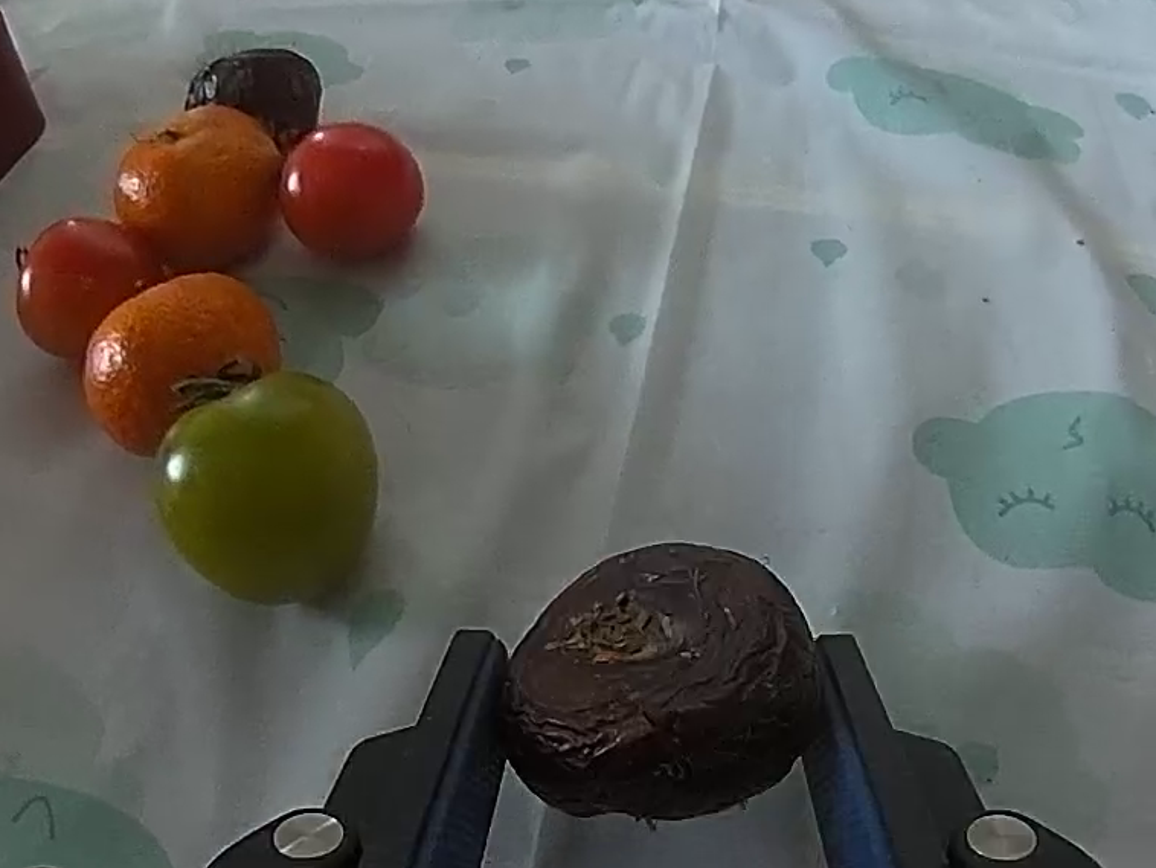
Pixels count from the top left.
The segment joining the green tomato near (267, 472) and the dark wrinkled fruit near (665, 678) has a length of 6.9 cm.
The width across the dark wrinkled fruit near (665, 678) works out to 3.5 cm.
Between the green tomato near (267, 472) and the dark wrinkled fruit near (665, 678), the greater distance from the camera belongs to the green tomato.
